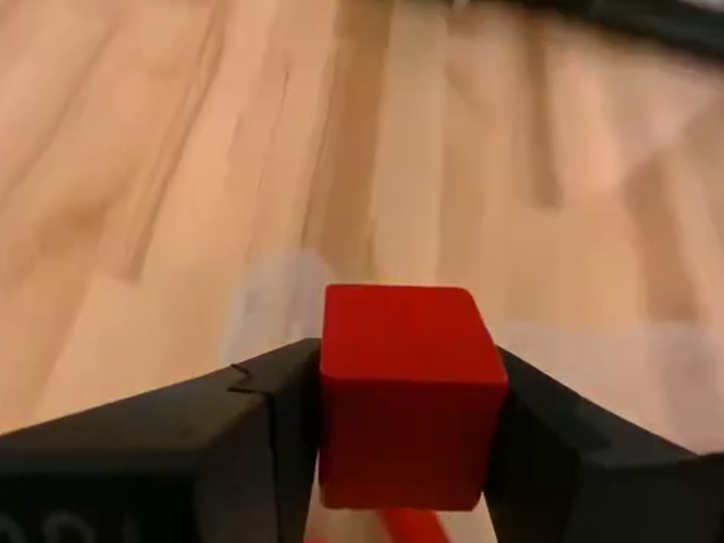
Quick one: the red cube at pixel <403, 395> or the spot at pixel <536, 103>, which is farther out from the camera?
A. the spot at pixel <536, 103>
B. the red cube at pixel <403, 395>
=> A
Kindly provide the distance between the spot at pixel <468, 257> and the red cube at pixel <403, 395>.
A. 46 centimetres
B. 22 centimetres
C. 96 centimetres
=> B
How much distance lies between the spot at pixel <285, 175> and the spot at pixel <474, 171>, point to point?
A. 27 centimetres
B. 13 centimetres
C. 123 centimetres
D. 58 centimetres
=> B
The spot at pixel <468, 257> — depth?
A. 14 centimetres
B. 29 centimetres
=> B
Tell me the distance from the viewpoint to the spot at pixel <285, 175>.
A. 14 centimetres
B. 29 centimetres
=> B
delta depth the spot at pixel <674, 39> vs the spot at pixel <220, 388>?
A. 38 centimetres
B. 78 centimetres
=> A
